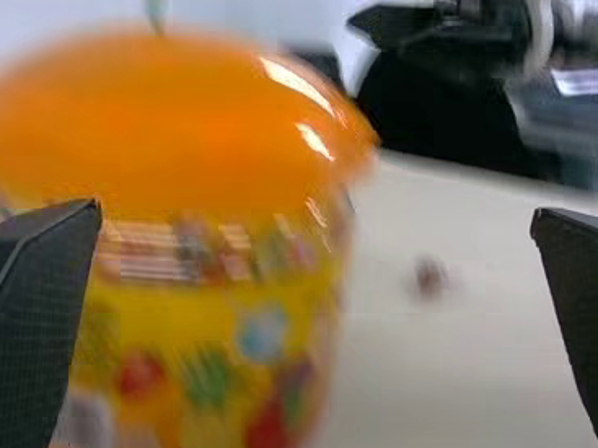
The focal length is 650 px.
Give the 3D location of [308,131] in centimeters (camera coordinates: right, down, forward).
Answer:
(0.3, -2.8, 19.1)

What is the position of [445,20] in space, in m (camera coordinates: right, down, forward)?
(0.092, -0.128, 0.398)

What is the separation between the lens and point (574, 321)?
91mm

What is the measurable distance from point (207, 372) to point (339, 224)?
0.060 metres

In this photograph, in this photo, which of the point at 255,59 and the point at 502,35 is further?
the point at 502,35

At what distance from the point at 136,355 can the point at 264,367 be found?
0.039 metres

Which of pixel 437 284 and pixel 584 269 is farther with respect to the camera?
pixel 437 284

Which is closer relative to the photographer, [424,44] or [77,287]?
[77,287]

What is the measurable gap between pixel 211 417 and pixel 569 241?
0.465 ft

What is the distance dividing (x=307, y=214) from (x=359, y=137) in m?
0.042

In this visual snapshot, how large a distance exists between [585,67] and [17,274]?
0.448m

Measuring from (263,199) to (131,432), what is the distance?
0.290 feet

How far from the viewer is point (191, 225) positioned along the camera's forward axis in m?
0.175

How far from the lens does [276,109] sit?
0.619ft

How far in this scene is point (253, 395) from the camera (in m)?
0.205

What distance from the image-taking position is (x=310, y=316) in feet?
0.669

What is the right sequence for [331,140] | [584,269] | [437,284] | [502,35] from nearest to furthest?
[584,269] < [331,140] < [502,35] < [437,284]

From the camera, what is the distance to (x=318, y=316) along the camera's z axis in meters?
0.208

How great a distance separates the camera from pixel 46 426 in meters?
0.079

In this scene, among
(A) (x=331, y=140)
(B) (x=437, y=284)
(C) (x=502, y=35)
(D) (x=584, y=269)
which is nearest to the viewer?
(D) (x=584, y=269)

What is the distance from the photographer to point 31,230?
0.079 metres

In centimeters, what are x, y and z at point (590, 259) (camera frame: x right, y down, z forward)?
(3.9, 0.5, 8.7)

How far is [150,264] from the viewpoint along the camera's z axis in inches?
7.04
